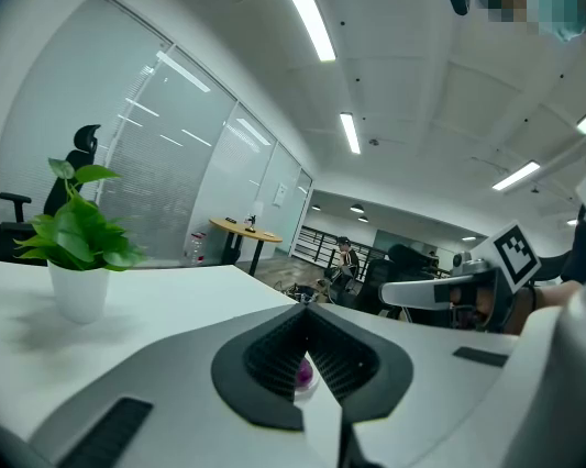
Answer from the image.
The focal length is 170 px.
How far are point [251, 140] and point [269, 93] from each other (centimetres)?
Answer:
90.6 cm
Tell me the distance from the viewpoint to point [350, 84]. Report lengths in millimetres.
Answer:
1935 mm
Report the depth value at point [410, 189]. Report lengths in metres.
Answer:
3.277 m
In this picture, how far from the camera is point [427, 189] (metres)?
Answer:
3.084 m
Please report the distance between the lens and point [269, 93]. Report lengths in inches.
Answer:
87.2 in
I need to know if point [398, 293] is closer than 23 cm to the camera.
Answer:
yes
